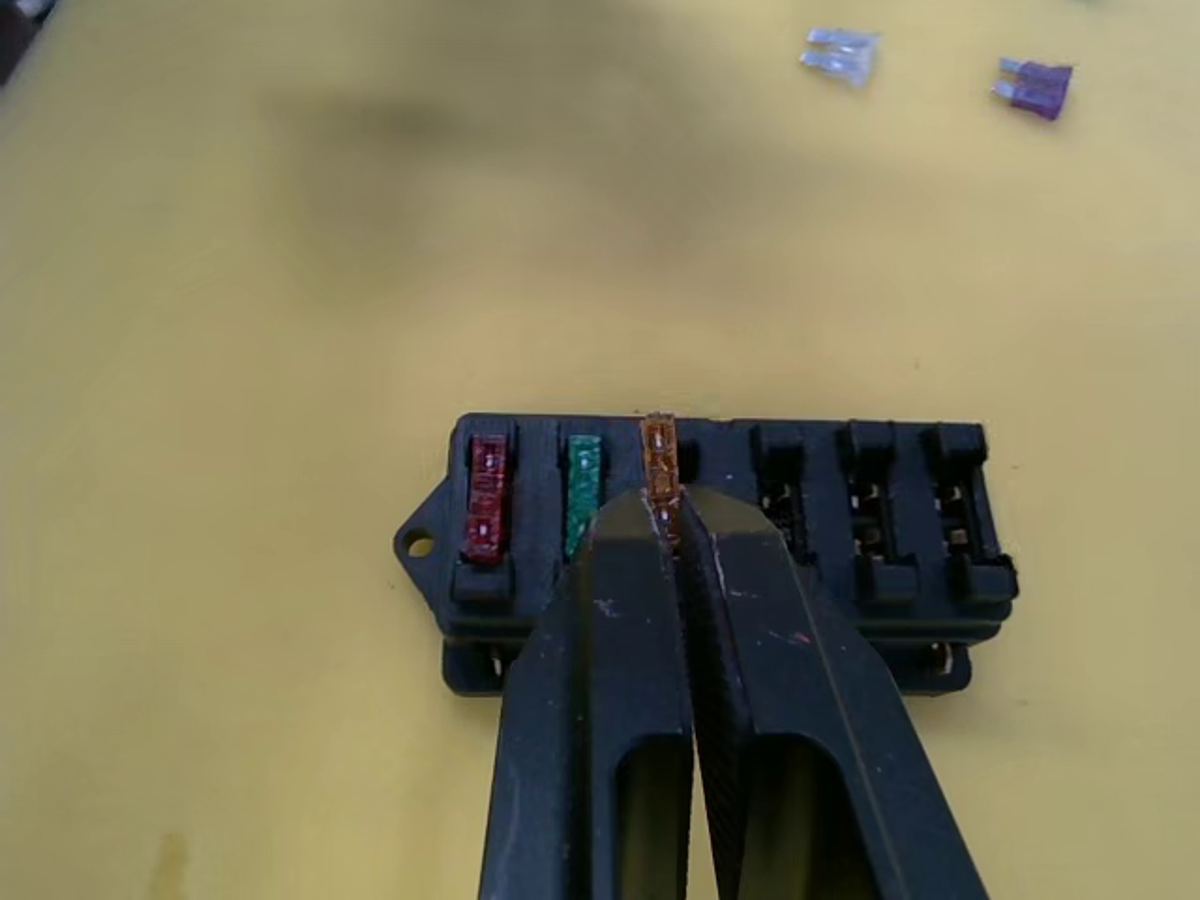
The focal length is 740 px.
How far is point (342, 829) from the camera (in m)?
0.122
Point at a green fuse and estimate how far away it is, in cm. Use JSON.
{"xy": [585, 458], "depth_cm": 12.2}
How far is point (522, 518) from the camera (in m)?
0.120
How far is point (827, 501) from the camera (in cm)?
12.3
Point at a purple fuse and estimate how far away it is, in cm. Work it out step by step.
Location: (1035, 85)
Edge pixels: (1002, 78), (1066, 94)
Apparent size = sqrt((1066 - 1002)^2 + (94 - 78)^2) = 66 px
Actual size: about 1.8 cm
Depth = focal length * actual size / apparent size = 740 * 1.8 / 66 = 20.2 cm
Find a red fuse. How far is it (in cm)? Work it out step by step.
Location: (490, 450)
Edge pixels: (484, 565), (492, 436)
Apparent size = sqrt((492 - 484)^2 + (565 - 436)^2) = 129 px
Actual size: about 2.2 cm
Depth = focal length * actual size / apparent size = 740 * 2.2 / 129 = 12.6 cm
